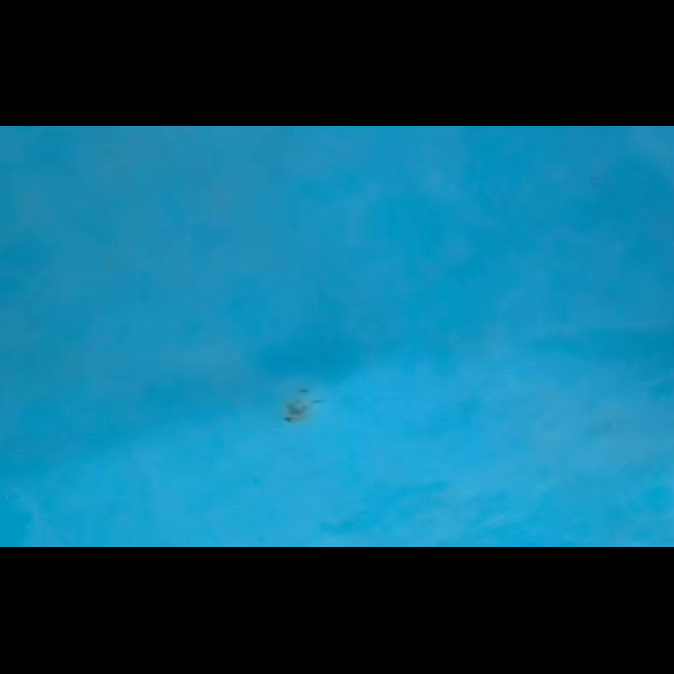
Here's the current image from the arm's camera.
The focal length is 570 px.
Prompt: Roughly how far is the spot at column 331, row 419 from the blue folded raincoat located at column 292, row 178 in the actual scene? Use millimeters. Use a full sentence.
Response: The distance separating the spot at column 331, row 419 and the blue folded raincoat located at column 292, row 178 is roughly 59 mm.

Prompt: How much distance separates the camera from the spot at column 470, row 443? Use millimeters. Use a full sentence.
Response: Along the camera's viewing axis, the spot at column 470, row 443 is 155 mm out.

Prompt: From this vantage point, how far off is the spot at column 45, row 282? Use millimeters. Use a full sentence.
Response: The depth at the spot at column 45, row 282 is 144 mm.

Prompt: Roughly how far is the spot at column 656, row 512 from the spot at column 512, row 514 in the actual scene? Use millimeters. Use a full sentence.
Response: The spot at column 656, row 512 and the spot at column 512, row 514 are 42 mm apart.

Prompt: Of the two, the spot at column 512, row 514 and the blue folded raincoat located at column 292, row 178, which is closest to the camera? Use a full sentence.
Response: Between the spot at column 512, row 514 and the blue folded raincoat located at column 292, row 178, the one that comes first in depth is the blue folded raincoat located at column 292, row 178.

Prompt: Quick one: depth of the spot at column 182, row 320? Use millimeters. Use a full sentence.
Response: The estimated depth of the spot at column 182, row 320 from the camera is 146 mm.

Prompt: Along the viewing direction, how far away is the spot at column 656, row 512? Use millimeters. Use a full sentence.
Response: The distance between the camera and the spot at column 656, row 512 comes out to 160 mm.

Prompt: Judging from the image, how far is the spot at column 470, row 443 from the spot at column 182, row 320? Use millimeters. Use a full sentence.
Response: From the spot at column 470, row 443 to the spot at column 182, row 320 it is 81 mm.

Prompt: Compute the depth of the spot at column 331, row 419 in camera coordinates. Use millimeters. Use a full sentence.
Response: The photo places the spot at column 331, row 419 at a depth of 153 mm.

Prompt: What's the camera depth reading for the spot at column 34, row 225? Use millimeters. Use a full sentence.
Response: The camera sees the spot at column 34, row 225 at a depth of 140 mm.

